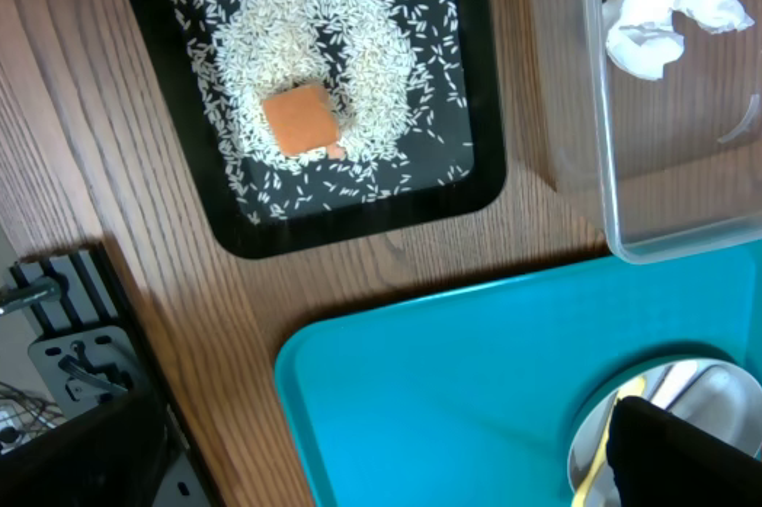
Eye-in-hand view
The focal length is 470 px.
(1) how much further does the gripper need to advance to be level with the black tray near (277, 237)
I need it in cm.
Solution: About 22.4 centimetres
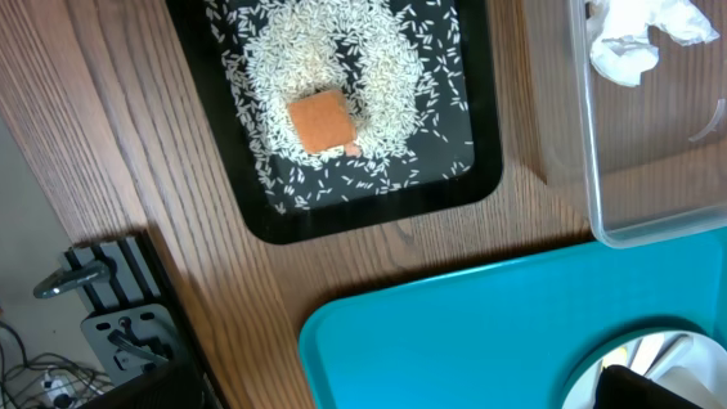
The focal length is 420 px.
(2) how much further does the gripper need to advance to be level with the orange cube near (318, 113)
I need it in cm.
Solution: About 21.8 centimetres
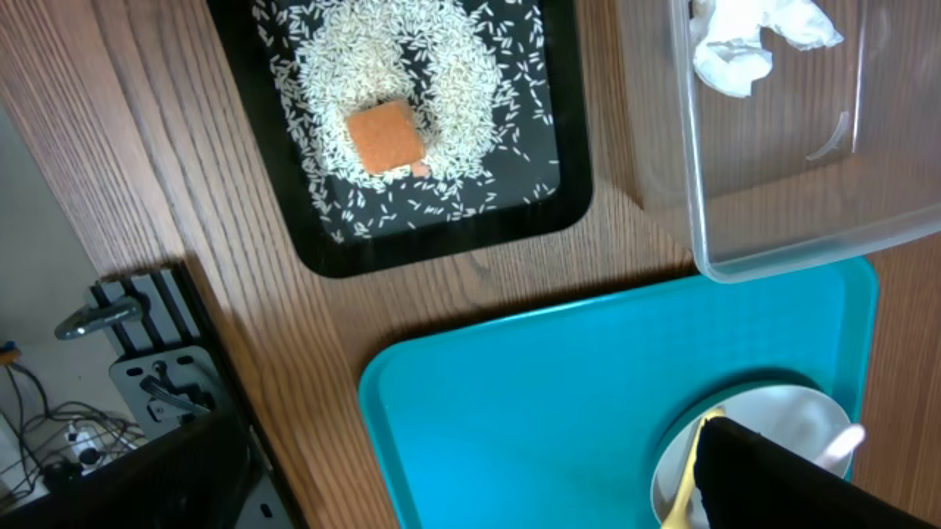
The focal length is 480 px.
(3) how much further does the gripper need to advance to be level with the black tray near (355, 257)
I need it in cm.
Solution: About 22.3 centimetres
